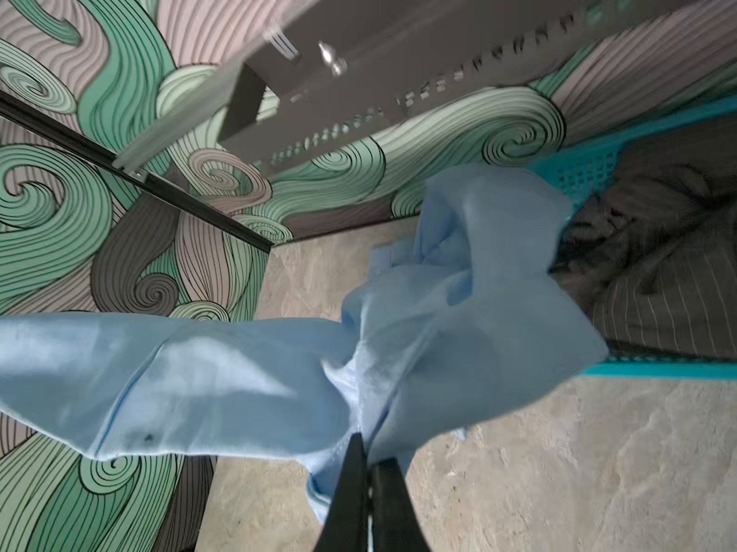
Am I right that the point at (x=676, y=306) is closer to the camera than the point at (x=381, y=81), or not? nope
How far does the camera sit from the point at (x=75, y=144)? approx. 0.613 meters
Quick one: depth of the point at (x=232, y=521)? approx. 0.663 meters
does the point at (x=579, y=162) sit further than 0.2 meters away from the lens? yep
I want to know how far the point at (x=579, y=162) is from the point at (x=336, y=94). approx. 0.340 meters
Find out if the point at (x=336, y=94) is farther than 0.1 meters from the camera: yep
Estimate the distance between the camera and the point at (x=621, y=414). approx. 0.369 meters
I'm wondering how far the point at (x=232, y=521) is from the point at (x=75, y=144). approx. 0.793 meters
